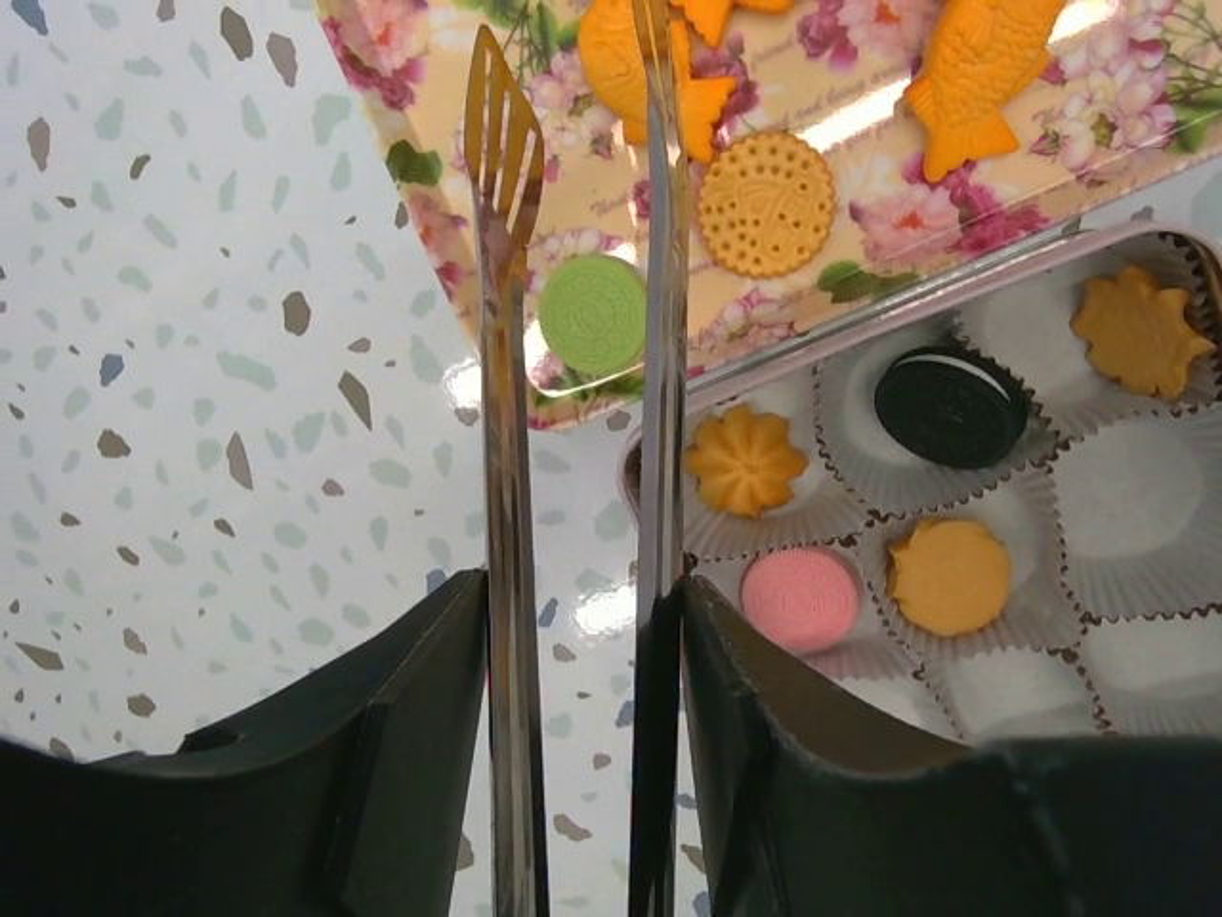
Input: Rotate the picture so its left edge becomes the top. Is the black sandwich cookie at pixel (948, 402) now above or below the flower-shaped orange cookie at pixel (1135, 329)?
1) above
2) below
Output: 1
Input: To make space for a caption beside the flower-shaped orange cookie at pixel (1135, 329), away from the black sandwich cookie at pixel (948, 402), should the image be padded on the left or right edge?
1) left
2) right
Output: 2
